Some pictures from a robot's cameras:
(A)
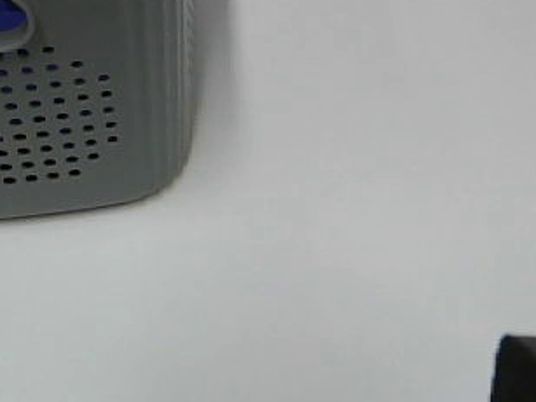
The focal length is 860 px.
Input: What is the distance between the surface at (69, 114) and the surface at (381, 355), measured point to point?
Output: around 17.8 cm
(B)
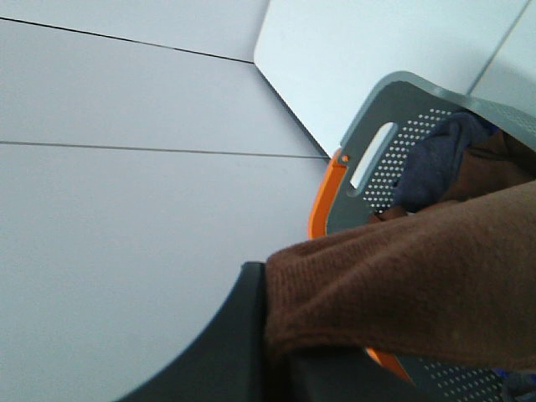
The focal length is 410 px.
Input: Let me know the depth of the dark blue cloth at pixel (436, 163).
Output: around 48.1 cm
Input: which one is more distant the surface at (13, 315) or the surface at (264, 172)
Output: the surface at (264, 172)
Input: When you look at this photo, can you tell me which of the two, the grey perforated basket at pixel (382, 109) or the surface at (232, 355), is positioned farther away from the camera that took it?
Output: the grey perforated basket at pixel (382, 109)
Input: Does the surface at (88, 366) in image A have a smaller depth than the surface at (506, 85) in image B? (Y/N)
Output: Y
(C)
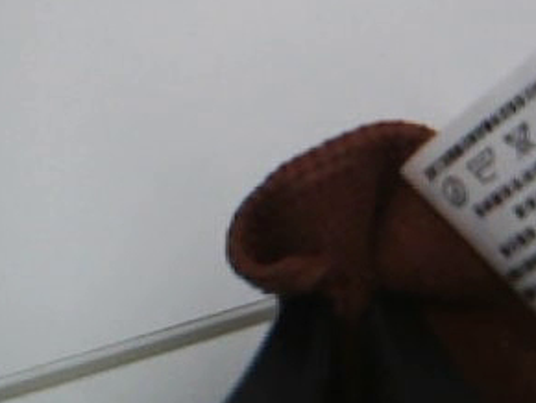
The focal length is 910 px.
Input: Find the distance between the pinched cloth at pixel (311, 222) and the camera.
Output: around 11.9 cm
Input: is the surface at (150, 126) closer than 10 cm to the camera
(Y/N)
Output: N
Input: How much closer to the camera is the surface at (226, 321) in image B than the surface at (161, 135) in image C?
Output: 12.1 cm
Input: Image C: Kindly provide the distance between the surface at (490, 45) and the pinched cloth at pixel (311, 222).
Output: around 11.1 cm
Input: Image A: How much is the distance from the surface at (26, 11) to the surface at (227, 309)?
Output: around 16.7 cm
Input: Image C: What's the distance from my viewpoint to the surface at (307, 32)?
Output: around 21.9 cm
